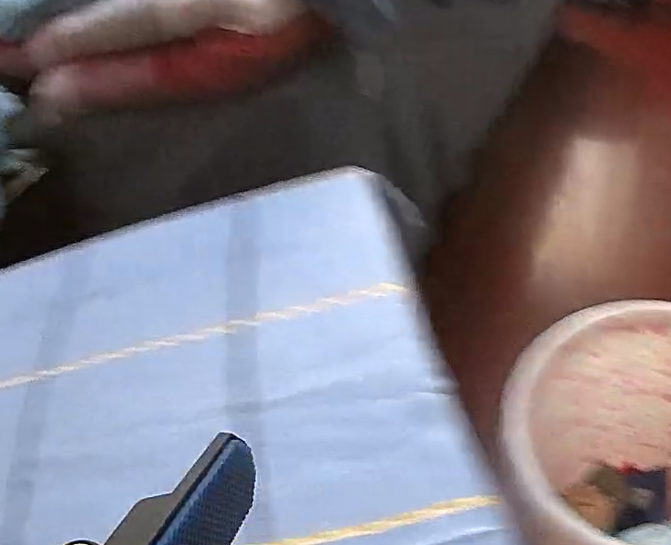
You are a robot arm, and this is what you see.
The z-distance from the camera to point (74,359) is 38 centimetres.
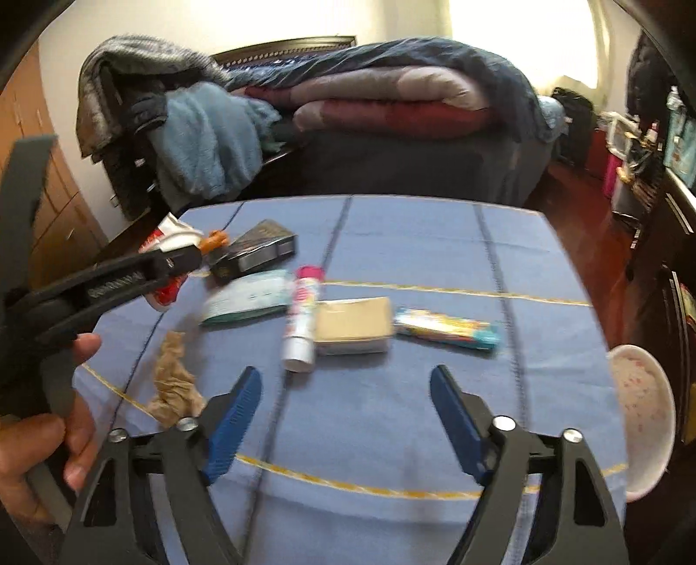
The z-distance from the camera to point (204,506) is 4 centimetres.
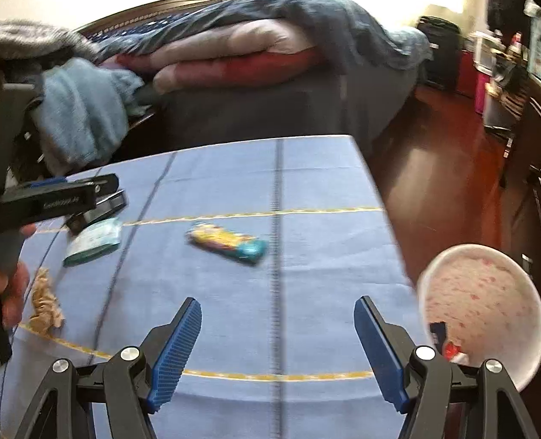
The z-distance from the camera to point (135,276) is 23 centimetres.
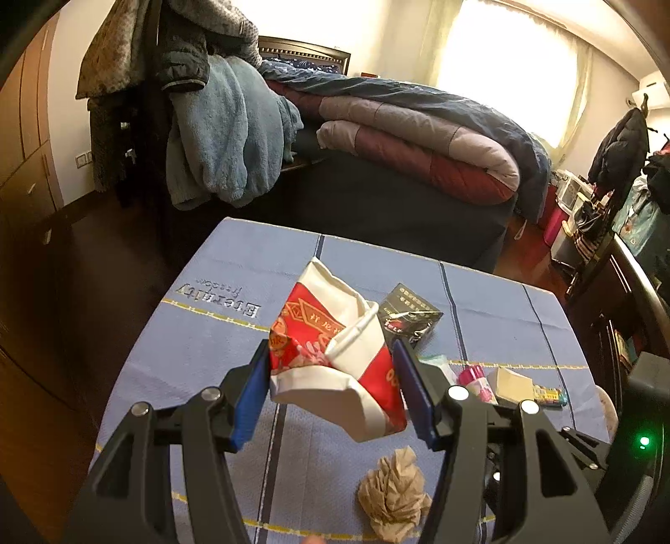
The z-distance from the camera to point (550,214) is 193 centimetres.
